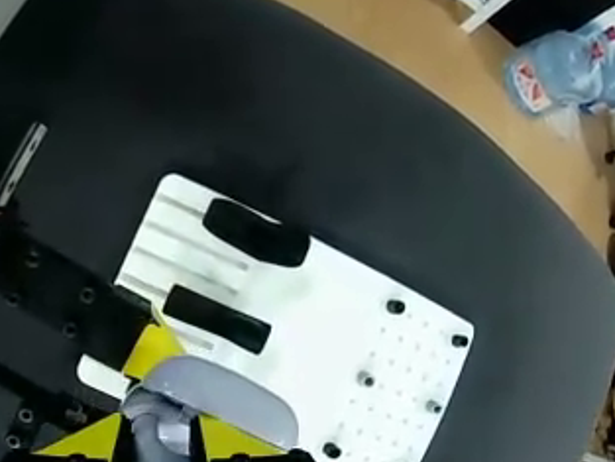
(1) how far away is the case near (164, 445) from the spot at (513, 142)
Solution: 67.9 in
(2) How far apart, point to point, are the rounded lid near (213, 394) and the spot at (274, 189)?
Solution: 8.5 in
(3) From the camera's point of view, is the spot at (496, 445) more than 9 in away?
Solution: Yes
